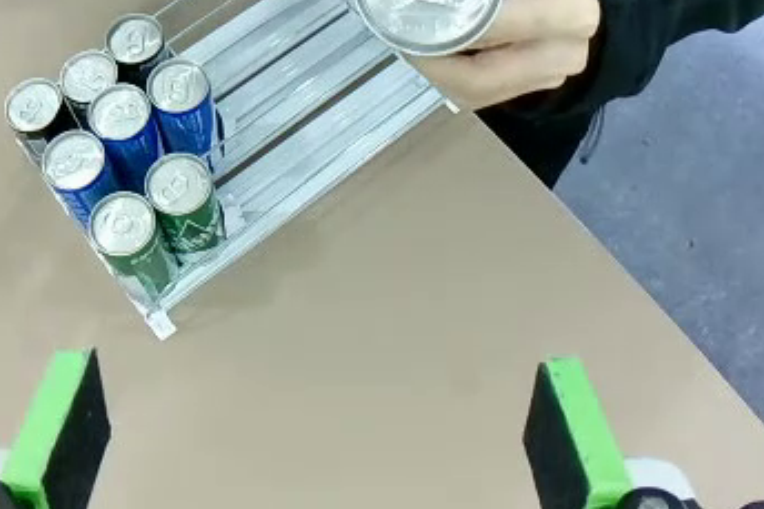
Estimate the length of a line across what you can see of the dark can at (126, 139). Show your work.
Physical size ≈ 4.3 cm
Edge pixels: (107, 150), (154, 124)
Apparent size = √((154 - 107)² + (150 - 124)²) = 54 px
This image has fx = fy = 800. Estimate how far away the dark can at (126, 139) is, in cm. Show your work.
Depth = focal length × physical size / apparent size = 800 × 4.3 / 54 = 63.7 cm
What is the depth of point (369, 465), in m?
0.646
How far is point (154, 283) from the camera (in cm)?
67.1
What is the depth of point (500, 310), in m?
0.704
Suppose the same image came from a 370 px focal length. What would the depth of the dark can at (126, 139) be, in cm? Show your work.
Depth = focal length × physical size / apparent size = 370 × 4.3 / 54 = 29.5 cm
